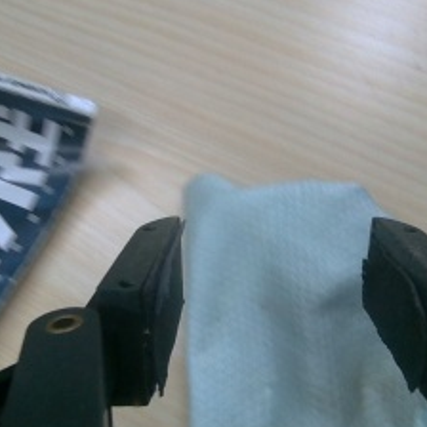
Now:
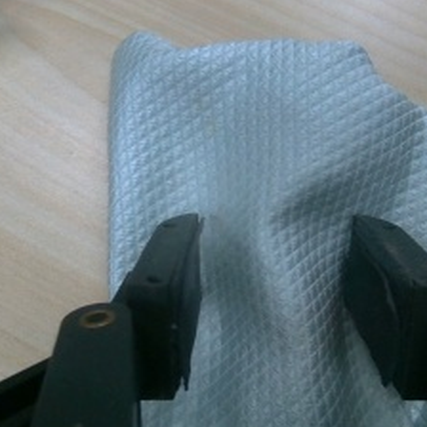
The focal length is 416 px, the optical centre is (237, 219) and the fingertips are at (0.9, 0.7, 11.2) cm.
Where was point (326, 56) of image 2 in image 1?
[339, 192]
